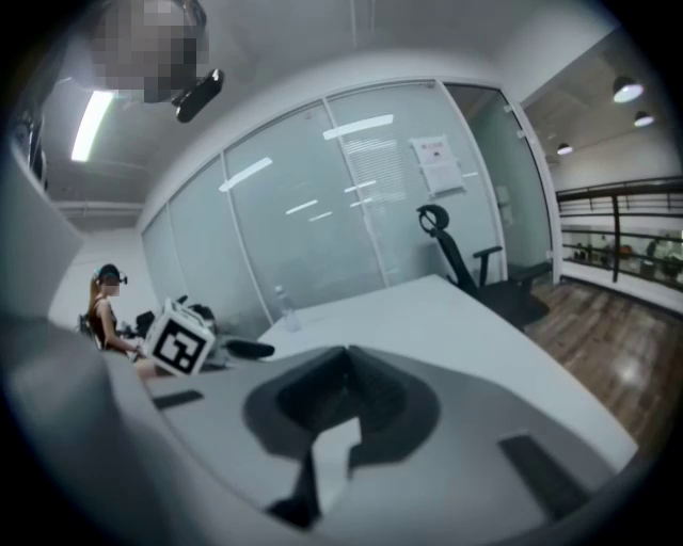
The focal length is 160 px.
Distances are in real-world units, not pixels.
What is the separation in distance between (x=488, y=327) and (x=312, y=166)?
139.6cm

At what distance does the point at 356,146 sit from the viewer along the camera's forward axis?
1053 mm

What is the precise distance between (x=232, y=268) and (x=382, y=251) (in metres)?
1.378

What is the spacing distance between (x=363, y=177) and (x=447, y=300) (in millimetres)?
1000

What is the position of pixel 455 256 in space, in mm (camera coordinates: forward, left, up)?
(670, -516, 61)

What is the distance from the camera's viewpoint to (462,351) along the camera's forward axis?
0.314 meters

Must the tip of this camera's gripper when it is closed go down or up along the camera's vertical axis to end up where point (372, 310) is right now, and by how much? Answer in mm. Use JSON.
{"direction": "down", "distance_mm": 136}

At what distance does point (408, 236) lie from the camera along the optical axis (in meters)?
1.132

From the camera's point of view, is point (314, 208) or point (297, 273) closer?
point (314, 208)

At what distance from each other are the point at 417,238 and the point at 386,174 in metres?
0.531

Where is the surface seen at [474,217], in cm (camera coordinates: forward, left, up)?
(104.4, -102.5, 41.8)

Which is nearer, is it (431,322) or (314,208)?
(431,322)

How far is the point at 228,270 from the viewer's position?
1358mm

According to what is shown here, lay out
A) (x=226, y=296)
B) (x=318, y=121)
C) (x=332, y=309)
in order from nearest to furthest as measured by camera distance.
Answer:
(x=332, y=309) → (x=318, y=121) → (x=226, y=296)

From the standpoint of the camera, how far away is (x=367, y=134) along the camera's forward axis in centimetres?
102.6

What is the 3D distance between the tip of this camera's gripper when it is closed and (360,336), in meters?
0.481

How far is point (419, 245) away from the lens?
1135mm

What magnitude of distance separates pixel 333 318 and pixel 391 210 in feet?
2.798

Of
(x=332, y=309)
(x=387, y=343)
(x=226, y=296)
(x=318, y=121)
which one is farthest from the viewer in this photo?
(x=226, y=296)

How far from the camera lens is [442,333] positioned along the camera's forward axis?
407 millimetres

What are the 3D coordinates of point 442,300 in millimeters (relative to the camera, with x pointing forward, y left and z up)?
(577, -385, -123)

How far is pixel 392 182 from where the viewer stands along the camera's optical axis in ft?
3.535

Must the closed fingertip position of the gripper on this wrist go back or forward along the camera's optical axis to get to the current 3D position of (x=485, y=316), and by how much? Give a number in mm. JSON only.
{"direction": "forward", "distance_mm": 279}

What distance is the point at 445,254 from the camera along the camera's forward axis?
3.301 feet

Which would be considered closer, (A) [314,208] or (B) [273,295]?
(A) [314,208]

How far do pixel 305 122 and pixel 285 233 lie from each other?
97.9 centimetres

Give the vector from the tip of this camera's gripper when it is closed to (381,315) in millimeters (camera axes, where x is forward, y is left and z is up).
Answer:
(540, -157, -138)
